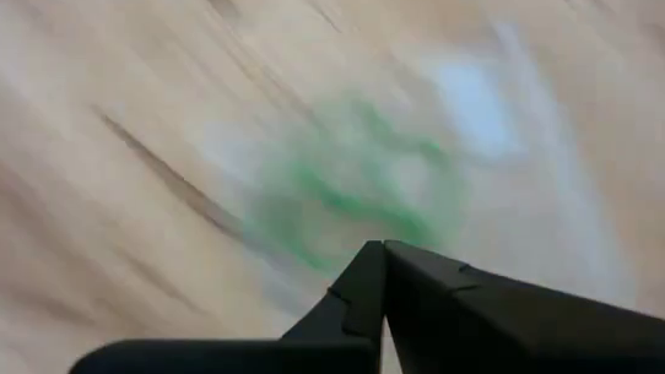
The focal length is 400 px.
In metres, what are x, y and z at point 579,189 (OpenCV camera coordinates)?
(0.117, 0.001, 0.183)

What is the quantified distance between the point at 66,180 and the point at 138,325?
0.070m

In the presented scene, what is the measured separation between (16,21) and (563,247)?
0.261 metres

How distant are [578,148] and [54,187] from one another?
0.235m

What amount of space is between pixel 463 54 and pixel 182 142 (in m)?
0.131

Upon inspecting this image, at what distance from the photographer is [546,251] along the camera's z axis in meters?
0.184

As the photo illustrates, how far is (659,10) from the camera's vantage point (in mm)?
181

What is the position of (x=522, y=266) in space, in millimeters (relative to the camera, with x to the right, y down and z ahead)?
(89, 37, 183)

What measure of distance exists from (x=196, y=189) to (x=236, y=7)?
0.263 feet

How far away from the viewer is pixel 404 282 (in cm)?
8.4

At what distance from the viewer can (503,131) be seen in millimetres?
180

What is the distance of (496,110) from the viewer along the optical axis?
17.9 cm

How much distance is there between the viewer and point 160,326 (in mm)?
177

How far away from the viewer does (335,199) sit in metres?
0.178

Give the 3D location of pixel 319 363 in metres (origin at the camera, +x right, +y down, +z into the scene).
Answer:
(-0.001, 0.015, 0.034)

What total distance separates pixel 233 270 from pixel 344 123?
82 mm

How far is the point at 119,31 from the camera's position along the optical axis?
0.557ft

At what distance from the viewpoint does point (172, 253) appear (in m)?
0.175
